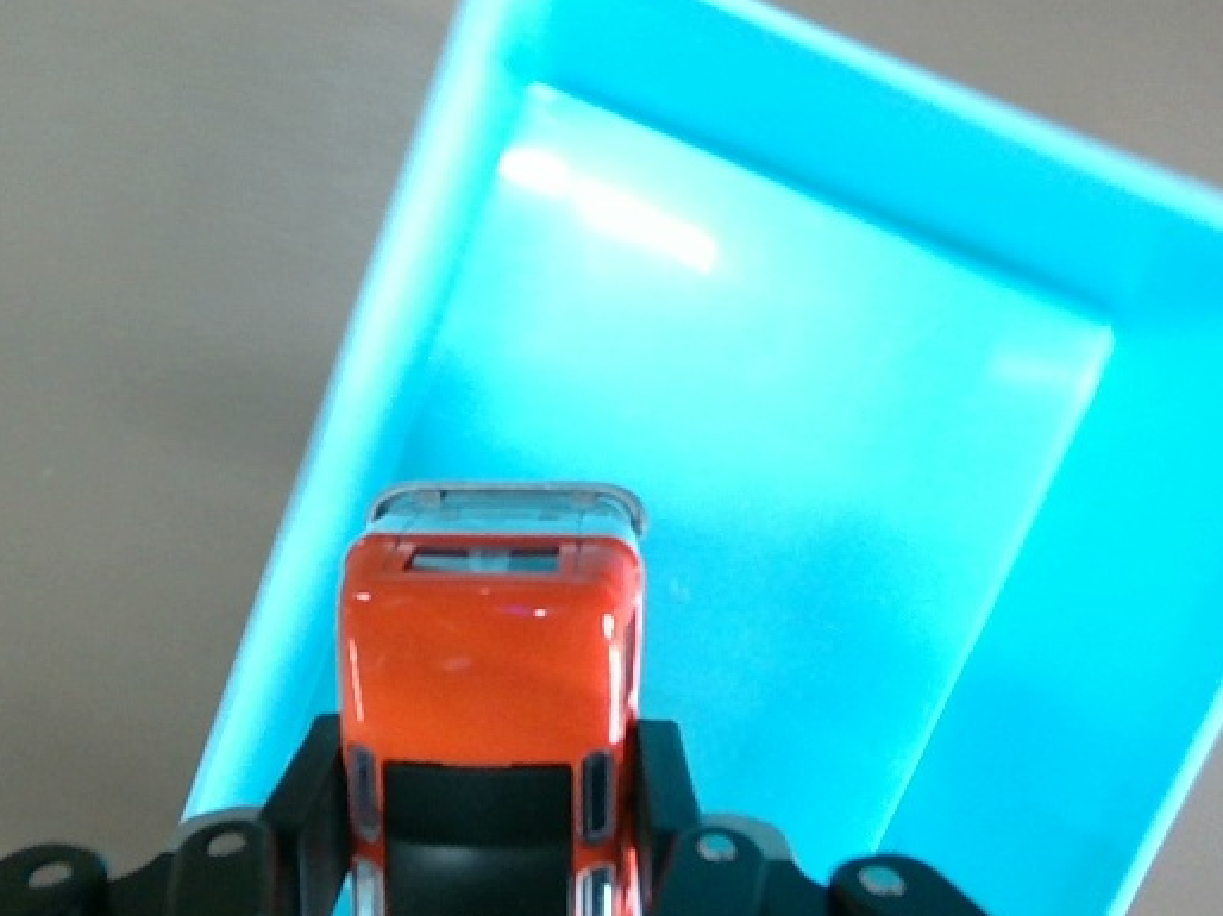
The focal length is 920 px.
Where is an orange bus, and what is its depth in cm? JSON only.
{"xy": [491, 598], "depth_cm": 12.6}
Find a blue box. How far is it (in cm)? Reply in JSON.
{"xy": [950, 384], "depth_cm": 31.8}
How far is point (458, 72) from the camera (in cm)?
20.6
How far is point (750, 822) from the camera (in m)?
0.123
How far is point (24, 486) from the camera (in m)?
0.316
